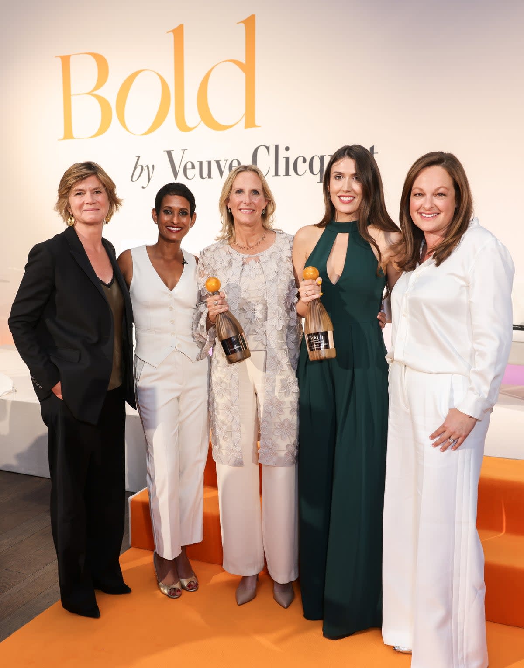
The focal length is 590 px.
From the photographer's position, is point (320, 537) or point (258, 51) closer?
point (320, 537)

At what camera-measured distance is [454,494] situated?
2.00 meters

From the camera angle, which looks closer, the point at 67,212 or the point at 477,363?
the point at 477,363

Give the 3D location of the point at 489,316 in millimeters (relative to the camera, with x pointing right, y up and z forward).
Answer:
(713, 53, 1861)

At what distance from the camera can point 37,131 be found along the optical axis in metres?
4.69

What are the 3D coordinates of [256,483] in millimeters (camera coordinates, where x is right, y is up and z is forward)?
(-22, -647, 2570)

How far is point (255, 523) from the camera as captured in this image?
2.60 m

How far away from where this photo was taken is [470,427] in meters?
1.93

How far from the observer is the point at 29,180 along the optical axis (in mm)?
4785

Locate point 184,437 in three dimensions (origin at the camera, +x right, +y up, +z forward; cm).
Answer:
(-34, -46, 263)

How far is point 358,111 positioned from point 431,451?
249 cm

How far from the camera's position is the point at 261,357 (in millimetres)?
2412

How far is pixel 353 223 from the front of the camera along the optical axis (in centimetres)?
232

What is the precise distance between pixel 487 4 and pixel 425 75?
0.48 metres

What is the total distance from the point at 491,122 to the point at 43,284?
2661 mm

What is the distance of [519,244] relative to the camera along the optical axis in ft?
11.4

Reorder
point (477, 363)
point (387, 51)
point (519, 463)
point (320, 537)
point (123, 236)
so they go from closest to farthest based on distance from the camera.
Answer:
point (477, 363), point (320, 537), point (519, 463), point (387, 51), point (123, 236)

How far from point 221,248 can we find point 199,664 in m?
1.63

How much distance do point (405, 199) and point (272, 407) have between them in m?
0.95

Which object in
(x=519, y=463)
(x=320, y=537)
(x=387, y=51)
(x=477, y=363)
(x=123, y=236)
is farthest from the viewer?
(x=123, y=236)

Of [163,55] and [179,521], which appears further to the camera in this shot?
[163,55]

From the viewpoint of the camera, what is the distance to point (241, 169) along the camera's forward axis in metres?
2.45

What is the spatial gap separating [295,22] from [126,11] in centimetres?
131
